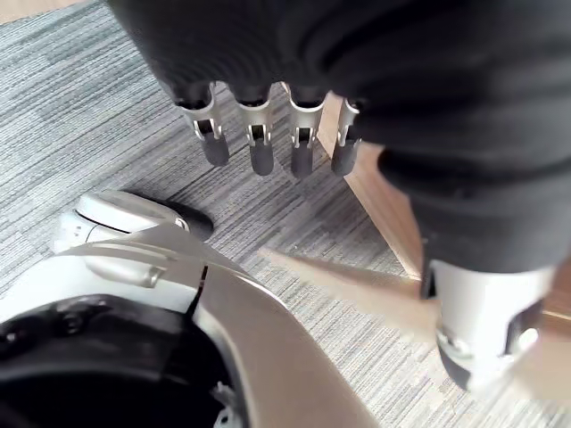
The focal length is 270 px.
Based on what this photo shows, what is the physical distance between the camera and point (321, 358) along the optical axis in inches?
4.07

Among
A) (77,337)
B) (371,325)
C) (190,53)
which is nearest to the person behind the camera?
(190,53)

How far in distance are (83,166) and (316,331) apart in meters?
0.595

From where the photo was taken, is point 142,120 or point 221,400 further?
point 142,120

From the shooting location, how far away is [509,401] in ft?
2.765

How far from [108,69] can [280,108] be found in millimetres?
342

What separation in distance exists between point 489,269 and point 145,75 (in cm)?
65.9

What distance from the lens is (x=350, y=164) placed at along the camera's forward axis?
14.6cm

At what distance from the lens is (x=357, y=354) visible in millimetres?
679

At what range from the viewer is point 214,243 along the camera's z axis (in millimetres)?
576

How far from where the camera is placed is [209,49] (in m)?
0.060

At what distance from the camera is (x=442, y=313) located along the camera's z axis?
0.064 m

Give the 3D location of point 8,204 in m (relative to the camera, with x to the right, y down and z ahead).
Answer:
(-0.502, -0.029, 0.473)

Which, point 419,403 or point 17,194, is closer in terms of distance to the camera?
point 17,194

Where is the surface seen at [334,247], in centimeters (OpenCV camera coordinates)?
(10.1, 6.4, 66.3)

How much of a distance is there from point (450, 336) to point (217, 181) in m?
0.563

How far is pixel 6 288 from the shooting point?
0.472 meters

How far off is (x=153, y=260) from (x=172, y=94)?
0.069 m

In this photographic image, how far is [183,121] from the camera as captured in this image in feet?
1.833

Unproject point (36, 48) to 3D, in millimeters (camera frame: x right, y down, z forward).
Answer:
(-467, -314, 483)

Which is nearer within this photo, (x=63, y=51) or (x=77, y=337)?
(x=77, y=337)

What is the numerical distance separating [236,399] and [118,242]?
0.305 feet

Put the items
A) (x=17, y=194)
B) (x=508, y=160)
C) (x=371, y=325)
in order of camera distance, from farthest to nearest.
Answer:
(x=371, y=325), (x=17, y=194), (x=508, y=160)
